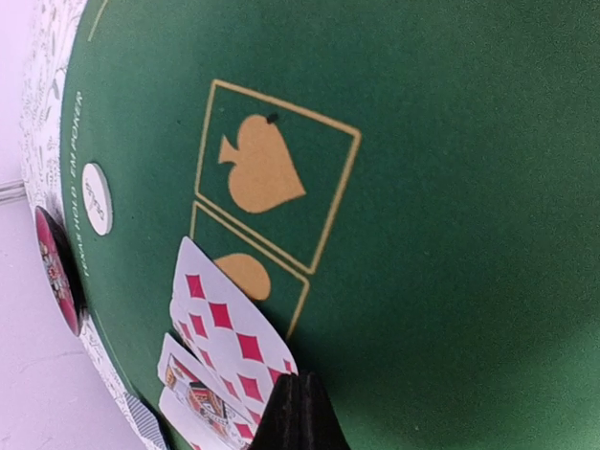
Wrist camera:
How far off is the surface at x=258, y=346 from whoever took this picture? A rough figure will do. Spell it out. Answer: Eleven centimetres.
Is the surface at x=404, y=135 more distant from the camera than 9 centimetres? Answer: No.
Which would the camera see as farther away: the surface at x=199, y=375 or the surface at x=226, y=192? Answer: The surface at x=199, y=375.
Does the surface at x=454, y=425 appear deeper in the image than the surface at x=16, y=266? Answer: No.
